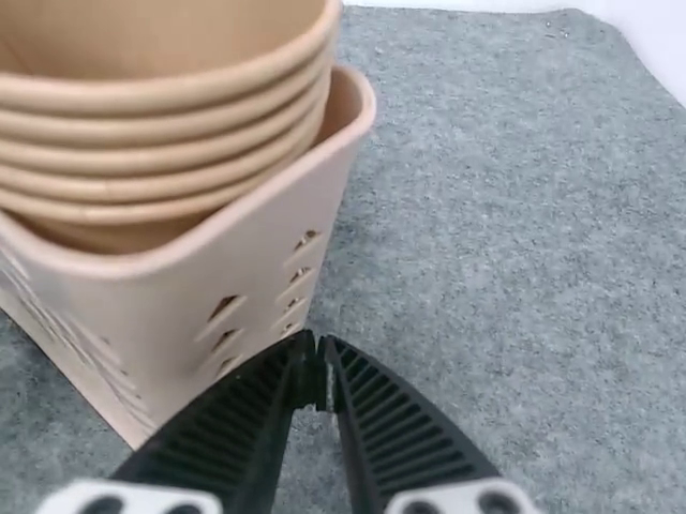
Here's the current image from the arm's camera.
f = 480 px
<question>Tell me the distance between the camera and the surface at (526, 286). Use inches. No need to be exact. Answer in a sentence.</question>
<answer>Looking through the camera, the surface at (526, 286) is about 11 inches away.</answer>
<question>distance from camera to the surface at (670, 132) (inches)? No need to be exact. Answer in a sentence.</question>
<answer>In camera coordinates, the surface at (670, 132) has a depth of 17 inches.</answer>
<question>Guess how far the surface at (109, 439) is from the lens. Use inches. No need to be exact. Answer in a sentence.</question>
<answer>In camera coordinates, the surface at (109, 439) has a depth of 8 inches.</answer>
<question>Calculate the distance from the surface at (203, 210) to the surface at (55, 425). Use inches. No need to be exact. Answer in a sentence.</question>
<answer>Measured point to point, the surface at (203, 210) and the surface at (55, 425) are 7 inches apart.</answer>
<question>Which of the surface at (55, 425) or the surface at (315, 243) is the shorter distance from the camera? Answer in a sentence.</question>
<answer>Measured from the camera, the closer of the surface at (55, 425) and the surface at (315, 243) is the surface at (315, 243).</answer>
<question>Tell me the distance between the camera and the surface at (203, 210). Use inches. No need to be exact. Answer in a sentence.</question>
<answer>The surface at (203, 210) appears at a camera distance of 3 inches.</answer>
